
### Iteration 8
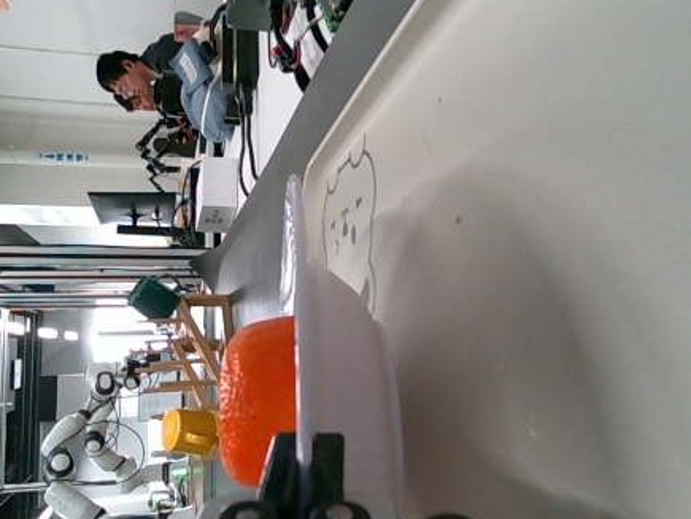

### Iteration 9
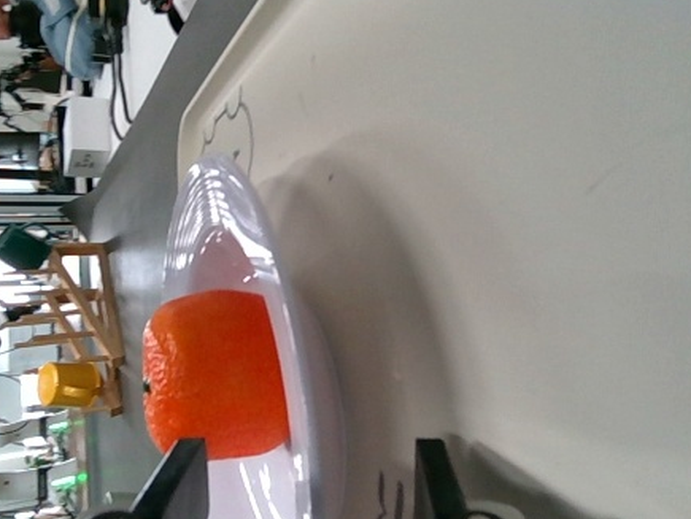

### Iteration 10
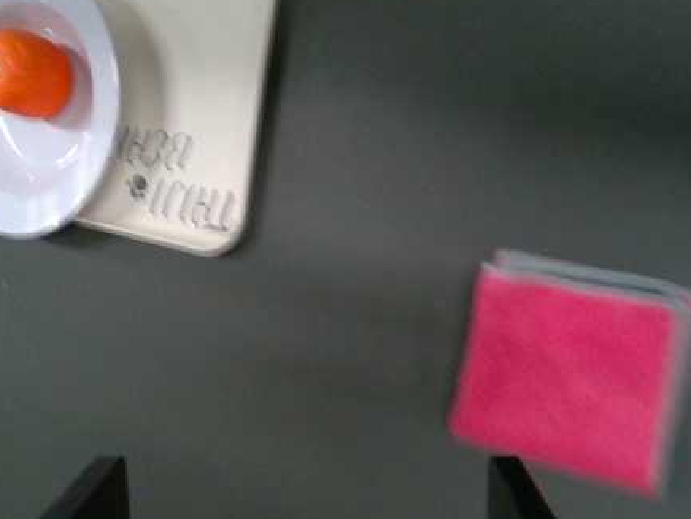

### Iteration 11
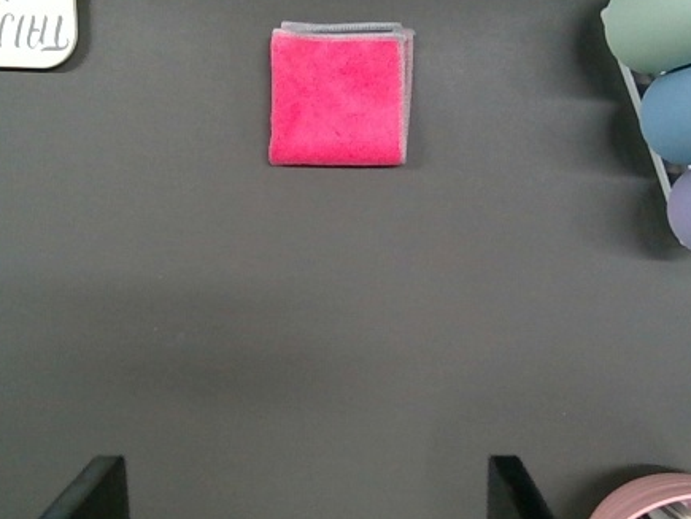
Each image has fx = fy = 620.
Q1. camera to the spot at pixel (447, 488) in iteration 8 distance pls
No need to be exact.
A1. around 8 in

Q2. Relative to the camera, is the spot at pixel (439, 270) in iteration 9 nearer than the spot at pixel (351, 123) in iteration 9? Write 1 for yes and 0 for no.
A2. 1

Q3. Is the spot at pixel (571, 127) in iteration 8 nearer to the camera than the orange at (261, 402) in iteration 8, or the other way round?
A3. the spot at pixel (571, 127) in iteration 8

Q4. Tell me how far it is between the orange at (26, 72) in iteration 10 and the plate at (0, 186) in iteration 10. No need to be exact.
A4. around 5 in

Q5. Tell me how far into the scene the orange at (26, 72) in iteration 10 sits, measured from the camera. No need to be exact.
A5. around 18 in

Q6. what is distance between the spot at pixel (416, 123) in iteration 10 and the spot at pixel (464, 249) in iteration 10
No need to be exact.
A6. around 3 in

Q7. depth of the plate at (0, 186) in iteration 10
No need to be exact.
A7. around 21 in

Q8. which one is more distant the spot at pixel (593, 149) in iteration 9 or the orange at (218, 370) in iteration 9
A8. the orange at (218, 370) in iteration 9

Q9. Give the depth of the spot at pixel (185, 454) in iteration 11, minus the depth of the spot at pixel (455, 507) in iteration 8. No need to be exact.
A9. 16 in

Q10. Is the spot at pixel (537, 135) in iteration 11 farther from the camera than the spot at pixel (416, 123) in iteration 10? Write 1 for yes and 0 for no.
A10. 1

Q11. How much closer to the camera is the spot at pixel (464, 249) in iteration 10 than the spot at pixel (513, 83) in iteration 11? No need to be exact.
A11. 6 in

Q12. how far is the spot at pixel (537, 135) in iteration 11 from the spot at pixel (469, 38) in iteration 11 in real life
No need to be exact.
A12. around 4 in

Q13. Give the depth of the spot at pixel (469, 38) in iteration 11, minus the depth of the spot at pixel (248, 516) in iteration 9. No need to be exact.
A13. 10 in

